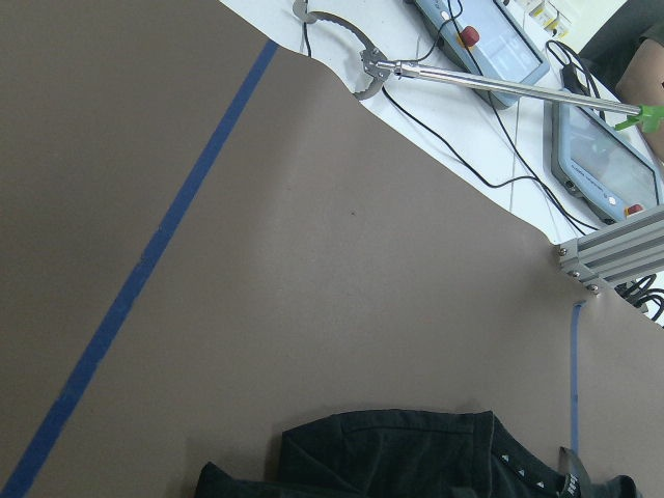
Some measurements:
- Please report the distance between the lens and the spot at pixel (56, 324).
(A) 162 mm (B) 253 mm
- B
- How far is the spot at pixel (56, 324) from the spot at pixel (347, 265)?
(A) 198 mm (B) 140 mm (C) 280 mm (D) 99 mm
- A
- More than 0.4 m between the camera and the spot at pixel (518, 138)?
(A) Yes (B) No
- A
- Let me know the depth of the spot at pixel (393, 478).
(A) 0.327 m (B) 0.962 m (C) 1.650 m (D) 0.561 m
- A
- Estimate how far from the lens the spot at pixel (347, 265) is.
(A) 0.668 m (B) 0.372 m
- B
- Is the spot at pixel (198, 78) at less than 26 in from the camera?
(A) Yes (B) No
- A
